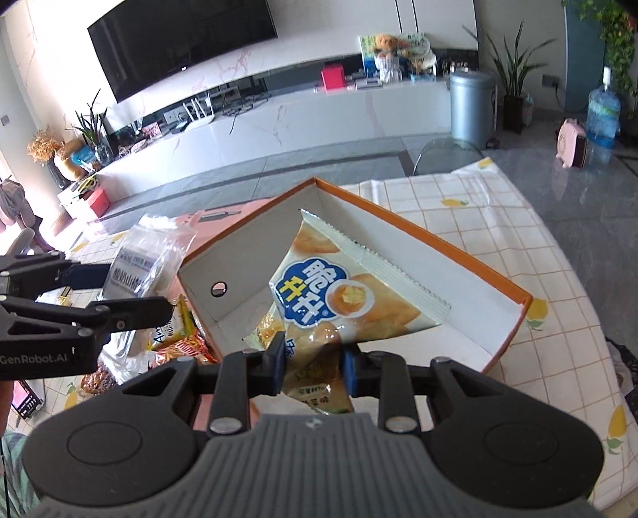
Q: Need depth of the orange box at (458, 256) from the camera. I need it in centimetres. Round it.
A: 25 cm.
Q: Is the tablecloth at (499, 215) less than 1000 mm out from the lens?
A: Yes.
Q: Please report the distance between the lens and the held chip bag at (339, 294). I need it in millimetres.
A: 123 mm.
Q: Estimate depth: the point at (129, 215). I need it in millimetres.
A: 1741 mm.
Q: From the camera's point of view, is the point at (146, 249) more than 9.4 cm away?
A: Yes.
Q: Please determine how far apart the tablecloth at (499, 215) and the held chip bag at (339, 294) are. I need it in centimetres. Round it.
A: 43 cm.
